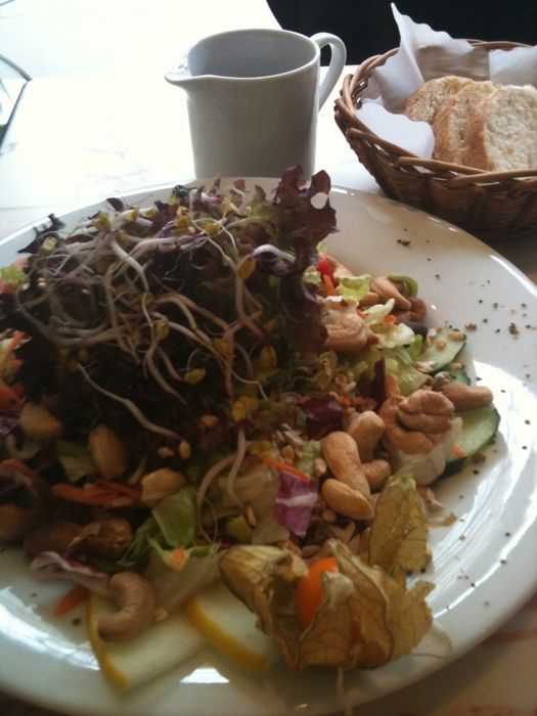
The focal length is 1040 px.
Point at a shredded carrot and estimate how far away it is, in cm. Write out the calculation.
Pixel: (96, 493)
Endpoints: (52, 491), (141, 493)
Size in pixels = √((141 - 52)² + (493 - 491)²) = 89 px
Actual size ≈ 3.9 cm
Distance = focal length × actual size / size in pixels = 1040 × 3.9 / 89 = 45.6 cm
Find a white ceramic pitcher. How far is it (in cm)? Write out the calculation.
Pixel: (256, 99)
Endpoints: (194, 157), (329, 34)
Size in pixels = √((329 - 194)² + (157 - 34)²) = 183 px
Actual size ≈ 10.7 cm
Distance = focal length × actual size / size in pixels = 1040 × 10.7 / 183 = 60.8 cm
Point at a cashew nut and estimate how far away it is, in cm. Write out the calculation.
Pixel: (128, 607)
Endpoints: (115, 640), (140, 575)
Size in pixels = √((140 - 115)² + (640 - 575)²) = 70 px
Actual size ≈ 2.8 cm
Distance = focal length × actual size / size in pixels = 1040 × 2.8 / 70 = 41.6 cm
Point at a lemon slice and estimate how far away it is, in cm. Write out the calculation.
Pixel: (142, 646)
Endpoints: (91, 644), (206, 644)
Size in pixels = 206 - 91 = 115 px
Actual size ≈ 4.4 cm
Distance = focal length × actual size / size in pixels = 1040 × 4.4 / 115 = 39.8 cm
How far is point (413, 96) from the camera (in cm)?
67.5
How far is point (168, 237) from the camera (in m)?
0.479
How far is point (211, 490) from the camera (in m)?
0.455
